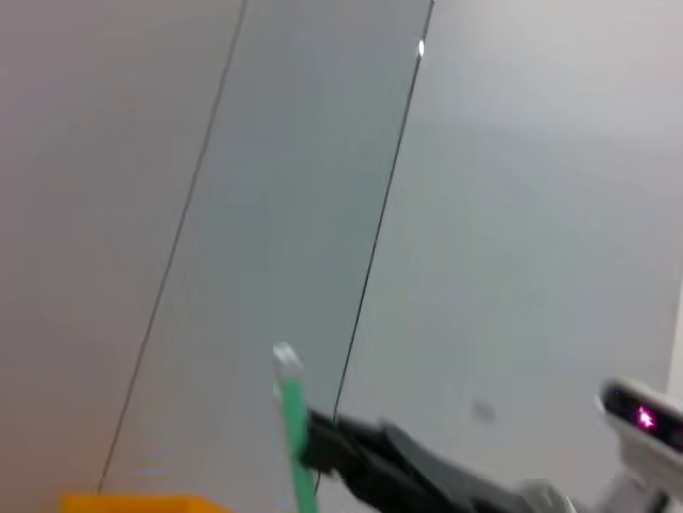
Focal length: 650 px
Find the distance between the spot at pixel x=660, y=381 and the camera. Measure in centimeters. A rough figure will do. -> 78 centimeters from the camera.
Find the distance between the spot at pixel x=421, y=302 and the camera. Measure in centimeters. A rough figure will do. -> 91 centimeters from the camera.
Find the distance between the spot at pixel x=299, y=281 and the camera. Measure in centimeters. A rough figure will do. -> 78 centimeters from the camera.
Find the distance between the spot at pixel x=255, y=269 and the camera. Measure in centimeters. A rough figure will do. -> 70 centimeters from the camera.
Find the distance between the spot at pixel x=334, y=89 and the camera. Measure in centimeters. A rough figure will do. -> 80 centimeters from the camera.
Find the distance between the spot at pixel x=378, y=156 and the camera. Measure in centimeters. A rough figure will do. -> 93 centimeters from the camera.
